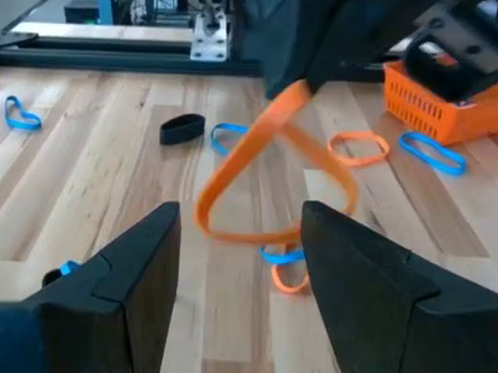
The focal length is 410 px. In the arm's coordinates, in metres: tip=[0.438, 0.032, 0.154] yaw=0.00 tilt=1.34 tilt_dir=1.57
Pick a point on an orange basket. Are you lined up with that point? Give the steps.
Orange basket: pixel (497, 110)
Where the gripper would land if it went straight down: below the picture
Error right in the picture ≈ 0.290 m
Error up in the picture ≈ 0.297 m
Picture right, in the arm's axes = (cos(yaw), sin(yaw)) = (cos(0.00), sin(0.00)) = (1.000, 0.000)
Picture up, in the arm's axes = (-sin(yaw), cos(yaw)) = (0.000, 1.000)
Move = error right × picture right + error up × picture up = 0.290 × (1.000, 0.000) + 0.297 × (0.000, 1.000) = (0.290, 0.297) m
Goal = tip + move = (0.438, 0.032) + (0.290, 0.297) = (0.728, 0.329) m
Length of the move = √(0.290² + 0.297²) = 0.415 m
Lined up (within 0.02 m)? 0.415 ≥ 0.02, so no
